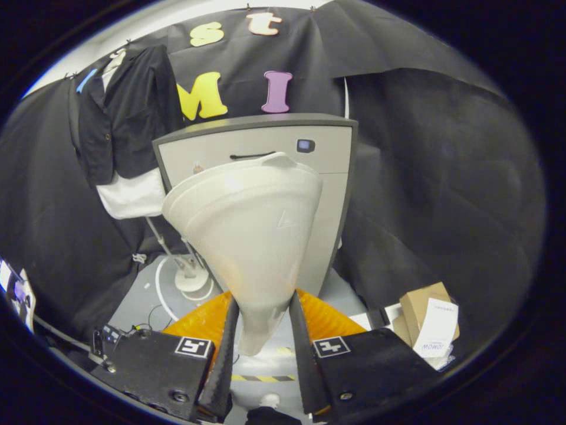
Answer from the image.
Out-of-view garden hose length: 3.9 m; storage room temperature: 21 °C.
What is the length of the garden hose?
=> The garden hose is 3.9 m long.
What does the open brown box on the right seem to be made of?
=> It seems to be made of cardboard.
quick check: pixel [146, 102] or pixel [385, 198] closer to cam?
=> pixel [146, 102]
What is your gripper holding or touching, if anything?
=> A whitish funnel
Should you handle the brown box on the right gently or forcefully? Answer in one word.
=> Gently
